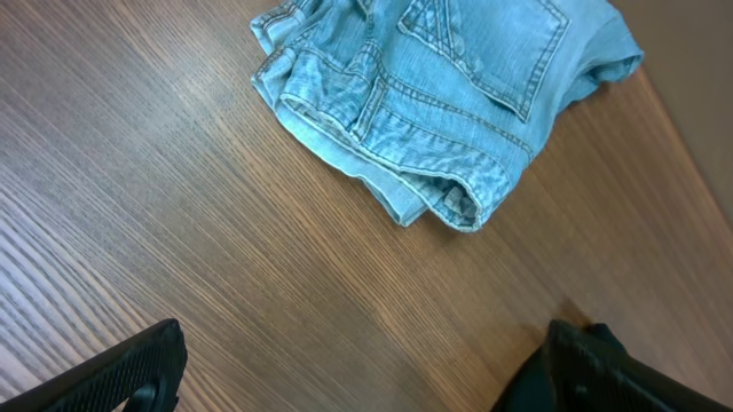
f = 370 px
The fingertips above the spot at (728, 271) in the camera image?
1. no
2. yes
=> 1
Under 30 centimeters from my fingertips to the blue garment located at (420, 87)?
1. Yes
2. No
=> 1
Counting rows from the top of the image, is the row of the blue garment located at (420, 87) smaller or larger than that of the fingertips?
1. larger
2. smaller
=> 2
